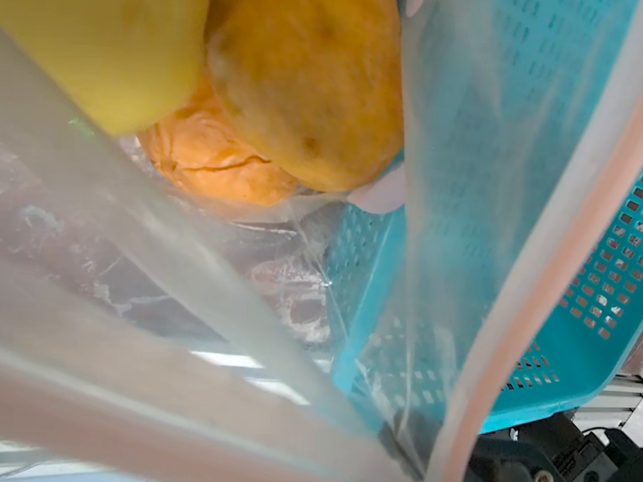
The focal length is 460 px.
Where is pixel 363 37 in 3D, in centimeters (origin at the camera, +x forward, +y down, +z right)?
(13.8, -5.7, 1.3)

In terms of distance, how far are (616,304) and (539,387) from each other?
0.094 m

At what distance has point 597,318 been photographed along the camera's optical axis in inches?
13.27

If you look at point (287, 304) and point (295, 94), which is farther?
point (287, 304)

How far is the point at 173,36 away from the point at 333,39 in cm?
4.1

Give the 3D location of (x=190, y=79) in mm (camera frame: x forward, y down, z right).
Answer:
(144, -43, -35)

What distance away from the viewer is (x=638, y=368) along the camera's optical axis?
0.617 m

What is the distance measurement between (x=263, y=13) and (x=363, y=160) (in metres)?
0.048

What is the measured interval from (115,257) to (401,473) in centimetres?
21.0

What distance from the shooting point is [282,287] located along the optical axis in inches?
12.16

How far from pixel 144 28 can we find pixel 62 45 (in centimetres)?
1.7

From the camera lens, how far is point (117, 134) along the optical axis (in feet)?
0.493

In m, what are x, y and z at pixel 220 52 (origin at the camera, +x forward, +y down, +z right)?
(0.144, -0.051, -0.027)

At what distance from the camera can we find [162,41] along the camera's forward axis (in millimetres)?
131

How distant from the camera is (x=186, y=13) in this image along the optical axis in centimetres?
13.1

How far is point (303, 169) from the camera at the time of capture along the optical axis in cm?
15.4

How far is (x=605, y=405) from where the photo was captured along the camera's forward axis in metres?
0.620

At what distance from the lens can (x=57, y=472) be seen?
31.8 centimetres
